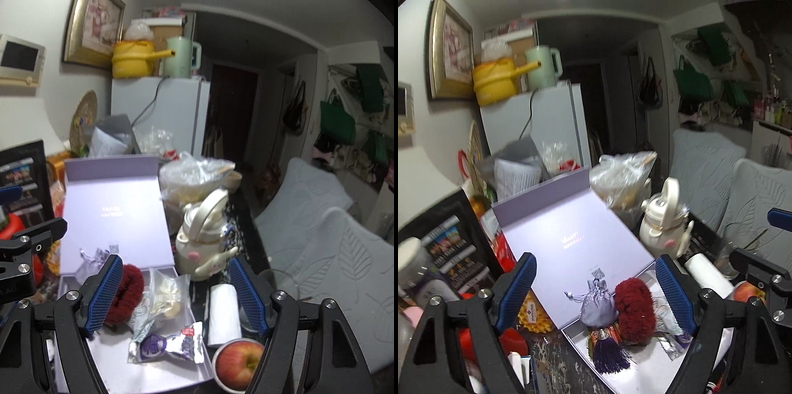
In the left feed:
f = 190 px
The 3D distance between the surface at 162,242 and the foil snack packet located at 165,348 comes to 20.3 cm.
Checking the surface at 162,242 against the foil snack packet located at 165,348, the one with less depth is the foil snack packet located at 165,348.
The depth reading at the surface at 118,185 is 40.0 cm.
